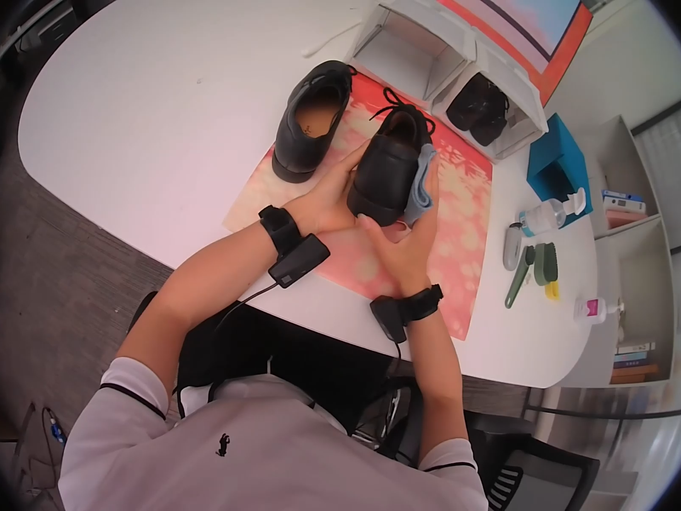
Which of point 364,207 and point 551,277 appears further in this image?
point 551,277

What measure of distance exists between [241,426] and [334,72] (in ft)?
1.566

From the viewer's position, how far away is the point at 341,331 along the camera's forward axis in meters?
0.354

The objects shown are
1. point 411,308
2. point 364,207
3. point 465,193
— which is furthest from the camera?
point 465,193

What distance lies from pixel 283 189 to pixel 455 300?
1.119ft

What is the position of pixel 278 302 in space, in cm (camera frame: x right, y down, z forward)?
(-8.2, 6.2, 33.5)

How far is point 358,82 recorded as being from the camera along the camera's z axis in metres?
0.462

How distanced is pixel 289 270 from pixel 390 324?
0.521 ft

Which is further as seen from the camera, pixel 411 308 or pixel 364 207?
pixel 411 308

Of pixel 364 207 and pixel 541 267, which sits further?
pixel 541 267

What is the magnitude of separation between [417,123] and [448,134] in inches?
10.22

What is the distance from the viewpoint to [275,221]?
1.002 ft

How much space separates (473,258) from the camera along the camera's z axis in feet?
1.488

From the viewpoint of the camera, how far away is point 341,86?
31.9 cm

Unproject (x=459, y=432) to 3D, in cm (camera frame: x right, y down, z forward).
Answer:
(17.5, 26.0, 29.0)

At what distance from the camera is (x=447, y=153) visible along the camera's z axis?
0.498m

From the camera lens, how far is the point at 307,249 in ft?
0.982

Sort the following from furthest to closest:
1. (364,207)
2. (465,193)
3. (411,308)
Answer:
(465,193), (411,308), (364,207)

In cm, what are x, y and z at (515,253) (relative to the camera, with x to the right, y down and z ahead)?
(38.3, -0.5, 47.9)

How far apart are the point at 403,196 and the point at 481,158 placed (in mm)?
409

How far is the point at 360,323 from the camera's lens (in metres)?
0.361

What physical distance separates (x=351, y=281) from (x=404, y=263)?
88mm

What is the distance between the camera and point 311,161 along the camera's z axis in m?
0.339
